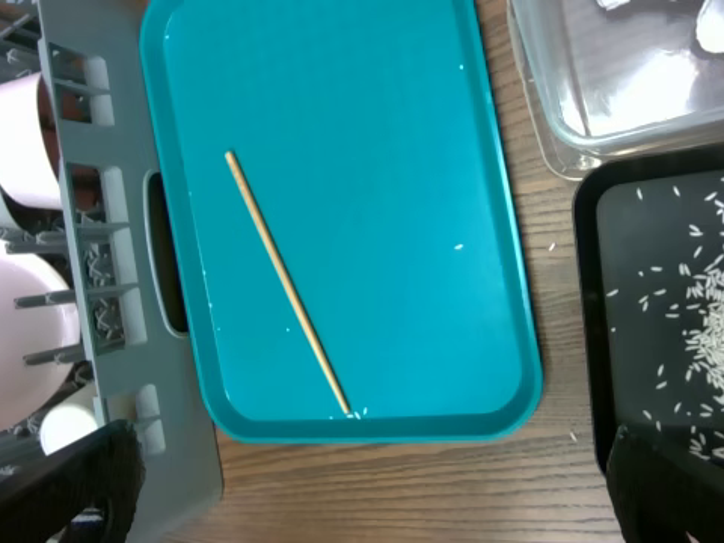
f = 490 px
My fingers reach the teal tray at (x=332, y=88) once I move 3.3 centimetres to the left, 4.2 centimetres up and 32.3 centimetres forward.
